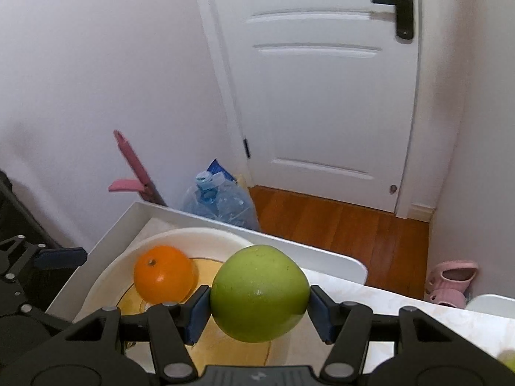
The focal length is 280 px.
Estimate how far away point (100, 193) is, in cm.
72.9
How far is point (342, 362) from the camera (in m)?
0.060
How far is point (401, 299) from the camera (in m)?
0.214
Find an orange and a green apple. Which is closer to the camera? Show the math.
Orange: at (165, 276), depth ≈ 22.4 cm
Green apple: at (258, 291), depth ≈ 11.7 cm
Compare the depths: 11.7 < 22.4
Closer: green apple
